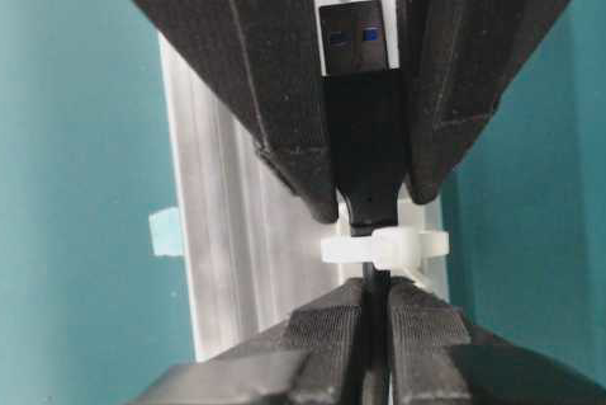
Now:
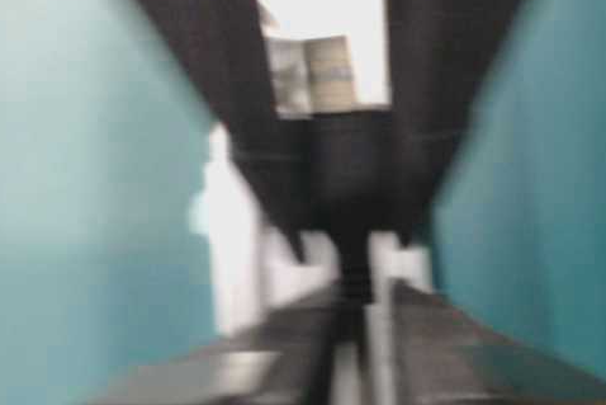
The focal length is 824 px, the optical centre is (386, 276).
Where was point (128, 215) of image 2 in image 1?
out of view
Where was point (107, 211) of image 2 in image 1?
out of view
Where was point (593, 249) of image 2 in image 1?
out of view
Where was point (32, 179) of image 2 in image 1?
out of view
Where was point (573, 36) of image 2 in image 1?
out of view
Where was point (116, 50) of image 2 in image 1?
out of view
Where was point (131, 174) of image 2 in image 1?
out of view
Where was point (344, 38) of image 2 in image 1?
moved
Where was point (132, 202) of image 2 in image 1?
out of view
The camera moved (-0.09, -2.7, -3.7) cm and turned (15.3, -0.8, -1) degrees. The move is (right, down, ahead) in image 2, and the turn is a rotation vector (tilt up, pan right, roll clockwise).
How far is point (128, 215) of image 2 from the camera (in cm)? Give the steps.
Same point in image 1: out of view, so can't triangulate
Depth by eye: about 25.7 cm
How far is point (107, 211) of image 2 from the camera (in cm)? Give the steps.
Same point in image 1: out of view, so can't triangulate
Depth by eye: about 25.7 cm
